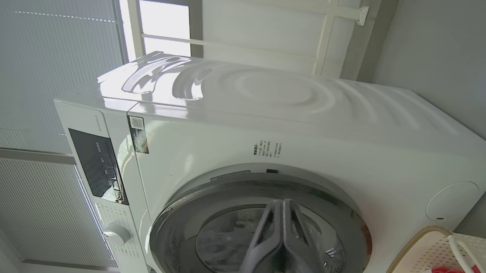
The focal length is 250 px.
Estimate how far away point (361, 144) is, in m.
0.41
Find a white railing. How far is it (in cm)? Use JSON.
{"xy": [329, 9], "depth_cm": 100.5}
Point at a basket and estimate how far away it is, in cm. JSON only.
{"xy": [440, 248], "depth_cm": 49.3}
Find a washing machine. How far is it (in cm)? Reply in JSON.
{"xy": [207, 137], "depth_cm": 40.4}
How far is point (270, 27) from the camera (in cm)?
110.6
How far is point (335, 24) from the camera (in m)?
1.08
